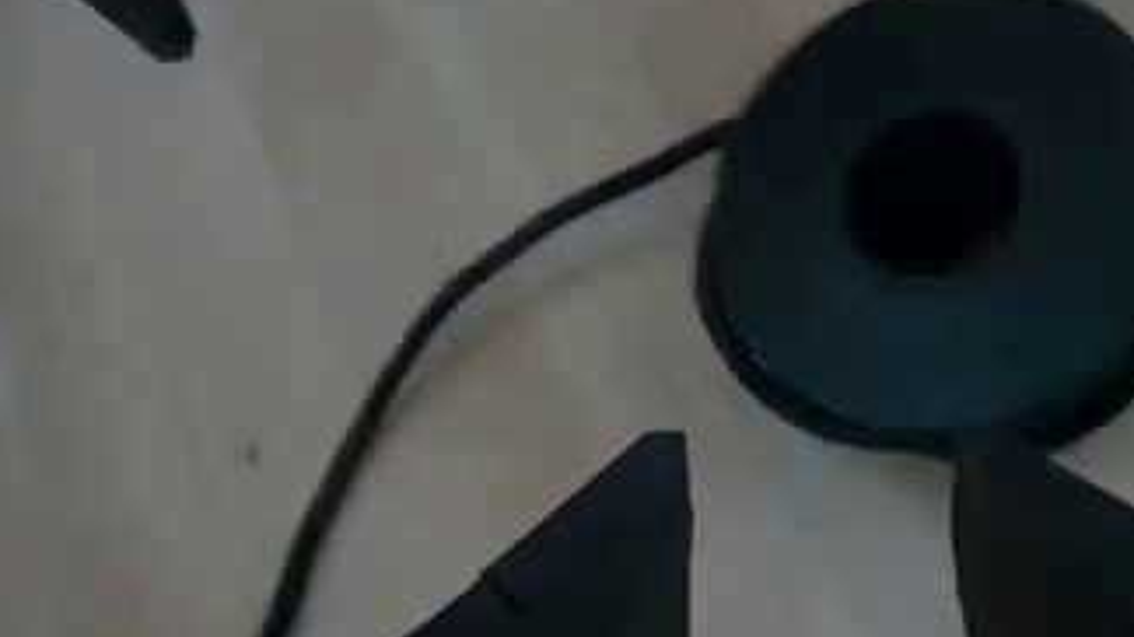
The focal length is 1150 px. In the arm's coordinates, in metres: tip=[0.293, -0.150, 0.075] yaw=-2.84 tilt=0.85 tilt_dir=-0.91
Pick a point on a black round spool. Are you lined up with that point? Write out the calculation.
Black round spool: pixel (946, 257)
Going straight down, the gripper lands at: (972, 589)
Gap right in the picture ≈ 0.005 m, after correcting for the viewing angle (in raw pixels, the point is left of the landing spot)
Gap up in the picture ≈ 0.042 m
Picture right, in the arm's axes = (cos(yaw), sin(yaw)) = (cos(-2.84), sin(-2.84)) = (-0.955, -0.297)
Picture up, in the arm's axes = (-sin(yaw), cos(yaw)) = (0.297, -0.955)
Move = gap right × picture right + gap up × picture up = 0.005 × (-0.955, -0.297) + 0.042 × (0.297, -0.955) = (0.008, -0.042) m
New position = tip + move = (0.293, -0.150) + (0.008, -0.042) = (0.301, -0.192) m
Length of the move = √(0.008² + (-0.042)²) = 0.043 m
Lined up (within 0.02 m)? 0.043 ≥ 0.02, so no
